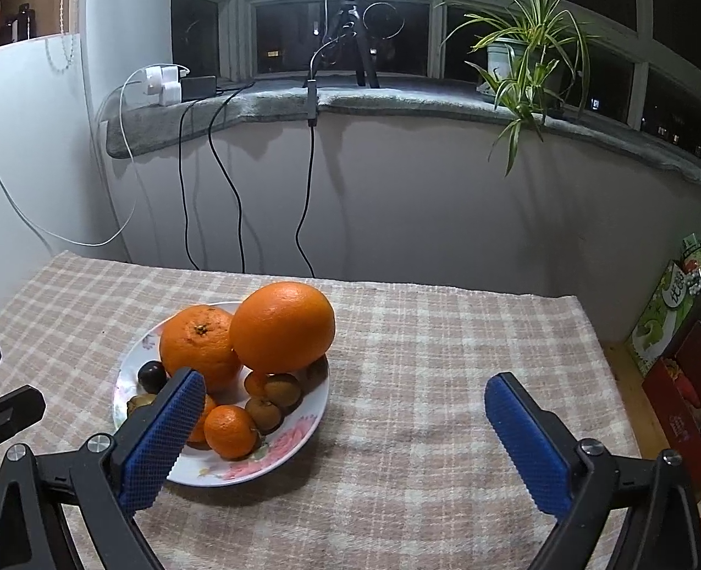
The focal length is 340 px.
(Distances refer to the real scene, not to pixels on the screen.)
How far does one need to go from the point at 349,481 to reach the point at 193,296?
0.874 ft

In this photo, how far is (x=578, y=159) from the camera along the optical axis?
41.1 cm

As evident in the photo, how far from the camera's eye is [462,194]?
1.581ft

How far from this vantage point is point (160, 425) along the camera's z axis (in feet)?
0.244

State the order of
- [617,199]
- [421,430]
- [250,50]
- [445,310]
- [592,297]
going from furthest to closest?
1. [250,50]
2. [592,297]
3. [617,199]
4. [445,310]
5. [421,430]

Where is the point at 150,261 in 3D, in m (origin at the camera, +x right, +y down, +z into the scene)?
(-0.432, -0.049, 0.640)

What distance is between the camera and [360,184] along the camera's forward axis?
1.631ft

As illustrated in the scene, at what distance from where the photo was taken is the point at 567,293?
0.560 metres

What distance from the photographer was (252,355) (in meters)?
0.217

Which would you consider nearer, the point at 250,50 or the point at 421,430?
the point at 421,430

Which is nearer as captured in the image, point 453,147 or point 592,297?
point 453,147

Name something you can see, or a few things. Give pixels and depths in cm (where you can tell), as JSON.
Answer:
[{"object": "potted plant", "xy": [521, 56]}, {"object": "windowsill", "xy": [395, 99], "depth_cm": 41.0}, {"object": "beige checked cloth", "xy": [423, 369], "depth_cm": 28.8}]

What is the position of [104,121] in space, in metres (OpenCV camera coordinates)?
(-0.465, -0.308, 0.460)

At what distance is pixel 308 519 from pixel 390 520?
0.173 ft

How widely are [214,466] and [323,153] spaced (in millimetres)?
428

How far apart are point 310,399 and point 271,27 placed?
4.205 ft

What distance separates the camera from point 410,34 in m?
0.929

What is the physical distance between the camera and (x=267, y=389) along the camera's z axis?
0.746 feet
